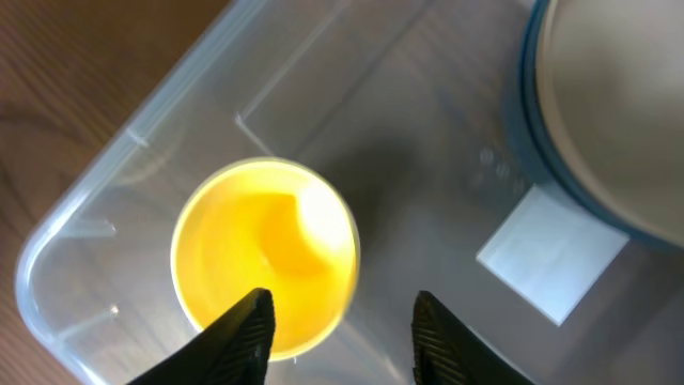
Query: camera to the spot at column 76, row 313 distance pls
Answer in mm.
Result: 249 millimetres
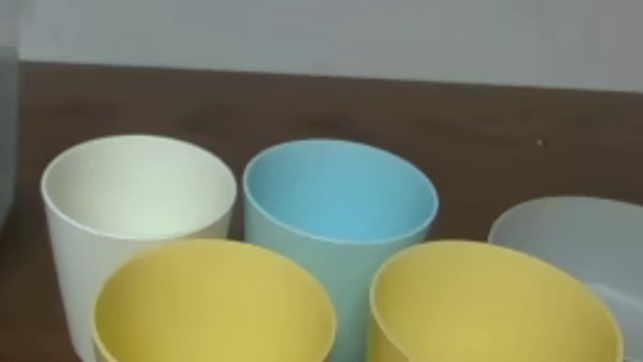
Query: camera to the spot at column 52, row 198 distance pls
Answer in mm.
Result: 304 millimetres
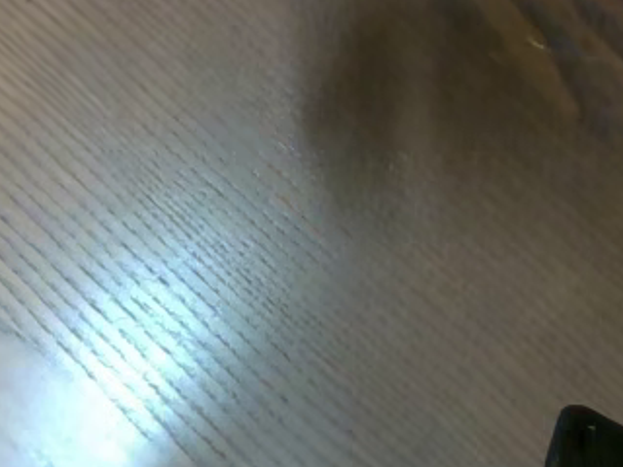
Query: camera to the spot at column 170, row 281 distance pls
Answer in mm.
Result: 220 millimetres
